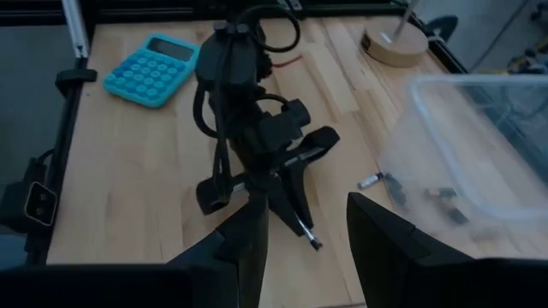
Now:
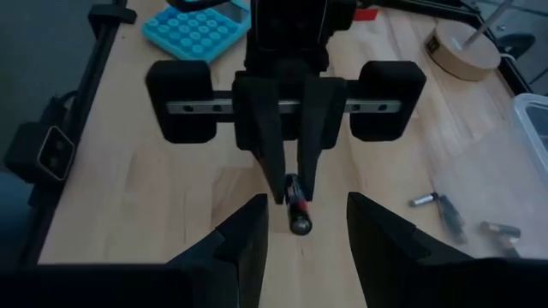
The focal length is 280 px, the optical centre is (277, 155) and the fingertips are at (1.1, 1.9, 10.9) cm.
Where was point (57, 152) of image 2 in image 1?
[42, 203]
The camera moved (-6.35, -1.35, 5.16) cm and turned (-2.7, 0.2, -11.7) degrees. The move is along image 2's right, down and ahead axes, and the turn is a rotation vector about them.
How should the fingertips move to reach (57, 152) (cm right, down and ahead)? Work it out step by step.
Match in image 1: (42, 203)
Lens distortion: small, but the point shifts too little to triangulate reliably
Depth by eye ≈ 26.2 cm
Right of the camera ≈ -20.8 cm
Down from the camera ≈ -0.3 cm
From the fingertips = (right, down, depth) - fingertips = (-20.8, -0.3, 26.2) - (1.1, 1.9, 10.9) = (-21.9, -2.2, 15.3) cm
If I closed now, would that point be between the fingertips? no
